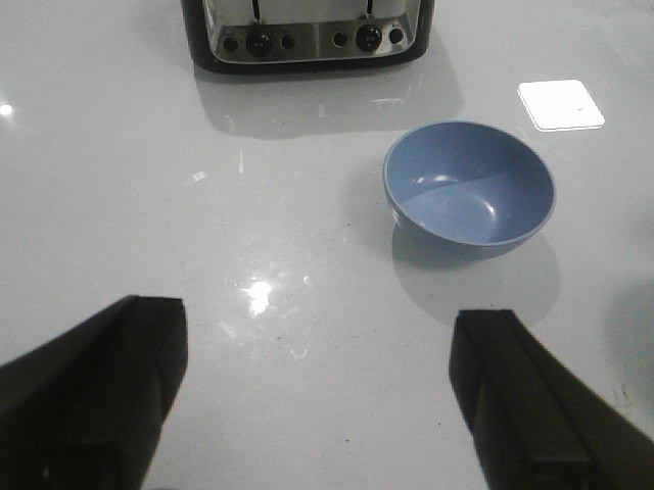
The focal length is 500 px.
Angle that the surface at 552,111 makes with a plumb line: 89 deg
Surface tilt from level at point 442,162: 65 deg
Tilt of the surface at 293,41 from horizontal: 68 deg
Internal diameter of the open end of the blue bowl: 12.9 cm
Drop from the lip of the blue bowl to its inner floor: 5.4 cm
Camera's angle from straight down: 36 deg
